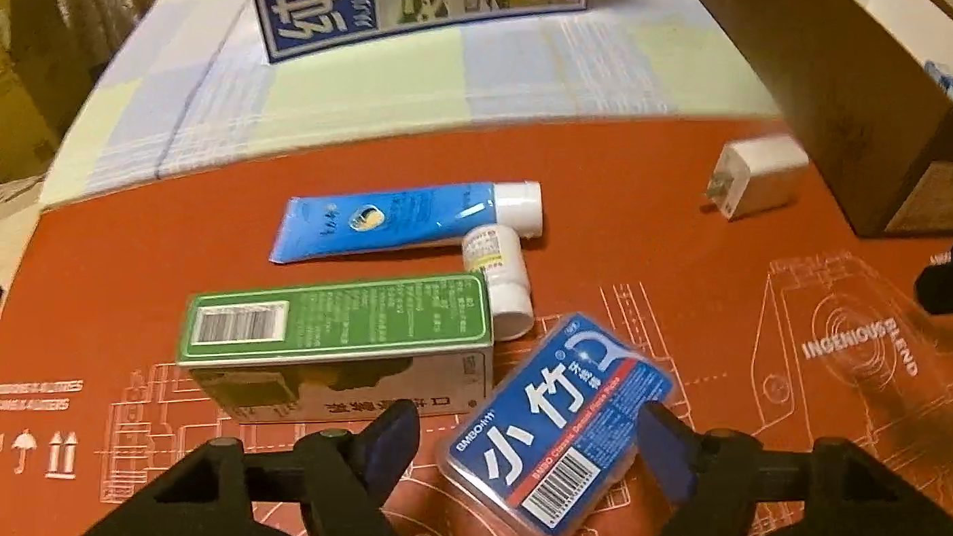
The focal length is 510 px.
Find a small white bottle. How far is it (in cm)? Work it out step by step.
Pixel: (488, 248)
Edges: (486, 225), (510, 339)
Apparent size = sqrt((510 - 486)^2 + (339 - 225)^2) = 116 px
Physical size ≈ 5.2 cm
Distance from the camera = focal length * physical size / apparent size = 510 * 5.2 / 116 = 22.9 cm
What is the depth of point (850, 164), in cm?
27.7
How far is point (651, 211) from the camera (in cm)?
27.7
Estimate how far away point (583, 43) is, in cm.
37.3
